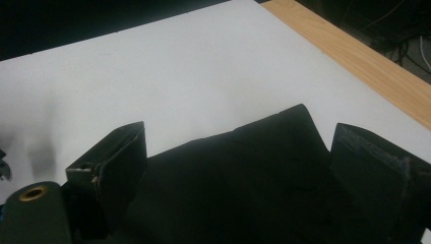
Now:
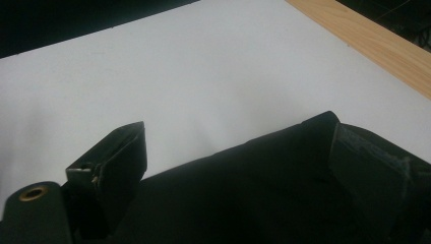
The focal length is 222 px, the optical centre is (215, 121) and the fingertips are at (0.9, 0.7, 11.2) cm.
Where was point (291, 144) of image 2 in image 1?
[269, 130]
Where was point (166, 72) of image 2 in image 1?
[165, 72]
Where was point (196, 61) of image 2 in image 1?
[192, 63]
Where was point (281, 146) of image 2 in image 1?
[261, 132]
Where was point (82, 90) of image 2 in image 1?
[92, 86]
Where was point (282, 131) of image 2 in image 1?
[262, 120]
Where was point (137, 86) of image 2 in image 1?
[140, 84]
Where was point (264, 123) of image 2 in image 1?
[248, 114]
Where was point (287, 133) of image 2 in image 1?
[266, 122]
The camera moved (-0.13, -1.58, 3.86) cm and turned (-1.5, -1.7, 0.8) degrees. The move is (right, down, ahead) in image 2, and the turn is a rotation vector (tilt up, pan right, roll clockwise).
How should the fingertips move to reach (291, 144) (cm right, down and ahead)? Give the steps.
Same point in image 1: (269, 130)
Lens distortion: small
Without the rotation = (269, 130) rotated by (1.5, 1.7, -0.8) degrees = (276, 123)
Parallax in y = 123 - 144 = -21 px
Pixels from centre = 123 - 121 = 2 px
Depth = (focal length * move down - pixels from centre * move ahead) / parallax = (222 * (-1.58) - 2 * 3.86) / (-21) = (-350.76 - 7.72) / (-21) = -358.48 / (-21) = 17.1 cm
Right of the camera = (x - centre x) * depth / focal length = (291 - 215) * 17.1 / 222 = 5.9 cm
Down from the camera = (y - centre y) * depth / focal length = (144 - 121) * 17.1 / 222 = 1.8 cm
From the fingertips = (right, down, depth) - fingertips = (5.9, 1.8, 17.1) - (0.9, 0.7, 11.2) = (5.0, 1.1, 5.9) cm
Would the fingertips close on that exact spot? no
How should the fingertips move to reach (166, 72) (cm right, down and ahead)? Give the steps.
Same point in image 1: (165, 72)
Lens distortion: small
Without the rotation = (165, 72) rotated by (1.5, 1.7, -0.8) degrees = (171, 67)
Parallax in x = 171 - 166 = 5 px, too small to triangulate
Depth: about 25.4 cm
Right of the camera = (x - centre x) * depth / focal length = (166 - 215) * 25.4 / 222 = -5.6 cm
Down from the camera = (y - centre y) * depth / focal length = (72 - 121) * 25.4 / 222 = -5.6 cm
From the fingertips = (right, down, depth) - fingertips = (-5.6, -5.6, 25.4) - (0.9, 0.7, 11.2) = (-6.5, -6.3, 14.2) cm
Would the fingertips close on that exact spot? no
